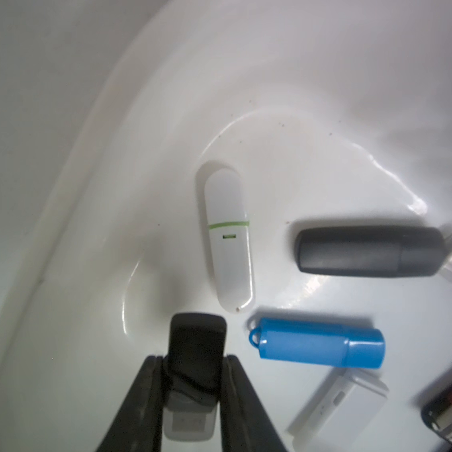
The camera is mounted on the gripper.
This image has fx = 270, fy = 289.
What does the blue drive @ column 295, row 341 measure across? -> roughly 17 mm
